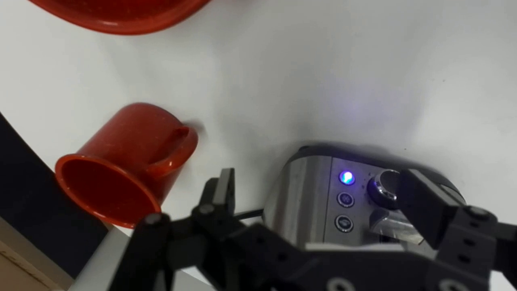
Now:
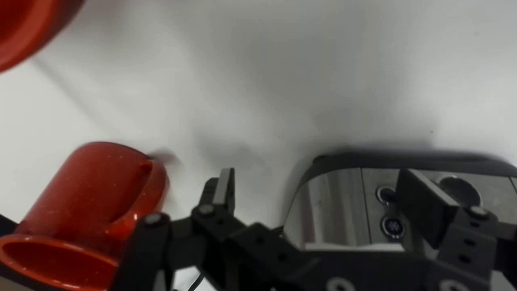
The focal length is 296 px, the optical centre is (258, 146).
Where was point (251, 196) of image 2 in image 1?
[250, 172]
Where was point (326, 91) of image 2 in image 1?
[323, 98]
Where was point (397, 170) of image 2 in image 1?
[362, 165]
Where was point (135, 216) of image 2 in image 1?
[170, 163]
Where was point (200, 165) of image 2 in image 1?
[218, 139]
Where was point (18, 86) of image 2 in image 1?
[102, 50]
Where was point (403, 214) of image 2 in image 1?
on the gripper
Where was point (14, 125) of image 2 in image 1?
[84, 79]
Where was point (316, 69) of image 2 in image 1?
[320, 81]
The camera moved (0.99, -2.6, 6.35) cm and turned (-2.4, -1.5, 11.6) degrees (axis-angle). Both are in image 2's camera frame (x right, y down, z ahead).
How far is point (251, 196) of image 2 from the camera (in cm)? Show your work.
In image 1: (250, 172)
Lens distortion: small
With the camera's turn undone = (250, 172) rotated by (2.4, 1.5, -11.6) degrees = (262, 160)
Parallax in y = 160 − 196 = -36 px
Pixels from centre = 160 − 146 = 14 px
Depth = (focal length × move down − pixels from centre × move ahead) ÷ parallax = (296 × (-2.6) − 14 × 6.35) ÷ (-36) = (-769.6 − 88.9) ÷ (-36) = -858.5 ÷ (-36) = 23.8 cm
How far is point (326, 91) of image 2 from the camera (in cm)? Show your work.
In image 1: (323, 98)
Lens distortion: small
With the camera's turn undone = (323, 98) rotated by (2.4, 1.5, -11.6) degrees = (319, 72)
Parallax in y = 72 − 91 = -19 px
Pixels from centre = 72 − 146 = -74 px
Depth = (focal length × move down − pixels from centre × move ahead) ÷ parallax = (296 × (-2.6) − (-74) × 6.35) ÷ (-19) = (-769.6 − (-469.9)) ÷ (-19) = -299.7 ÷ (-19) = 15.8 cm
